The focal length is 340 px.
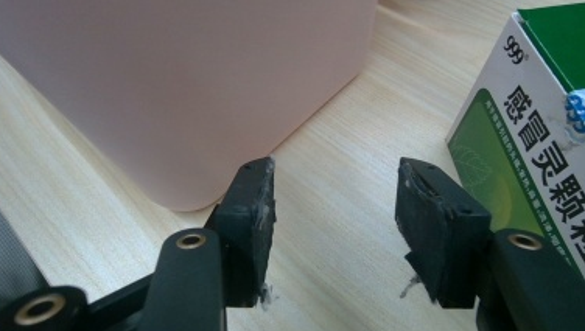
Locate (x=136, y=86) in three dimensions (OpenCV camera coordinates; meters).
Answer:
(-0.044, -0.022, 0.097)

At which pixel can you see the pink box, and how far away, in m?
(170, 69), 0.099 m

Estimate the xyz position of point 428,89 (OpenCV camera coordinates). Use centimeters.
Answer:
(8.0, -4.5, 19.5)

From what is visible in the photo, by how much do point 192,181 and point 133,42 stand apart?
6.7 centimetres

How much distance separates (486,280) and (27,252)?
195 millimetres

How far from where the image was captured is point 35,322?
53 mm

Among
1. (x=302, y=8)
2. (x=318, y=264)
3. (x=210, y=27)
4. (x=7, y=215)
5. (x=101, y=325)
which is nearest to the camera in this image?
(x=101, y=325)

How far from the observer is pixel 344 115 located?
0.618ft

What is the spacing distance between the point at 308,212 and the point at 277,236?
0.061 feet

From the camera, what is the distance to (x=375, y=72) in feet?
0.67

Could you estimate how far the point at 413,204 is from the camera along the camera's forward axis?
0.293ft

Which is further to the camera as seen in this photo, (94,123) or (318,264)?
(318,264)

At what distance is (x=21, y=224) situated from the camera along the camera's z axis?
0.17 m

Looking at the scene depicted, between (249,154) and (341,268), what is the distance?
66 mm

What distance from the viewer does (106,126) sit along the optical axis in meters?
0.10

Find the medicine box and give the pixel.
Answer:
(568, 131)

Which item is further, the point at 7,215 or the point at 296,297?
the point at 7,215

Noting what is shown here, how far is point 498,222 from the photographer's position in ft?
0.45

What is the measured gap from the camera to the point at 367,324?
0.13 meters
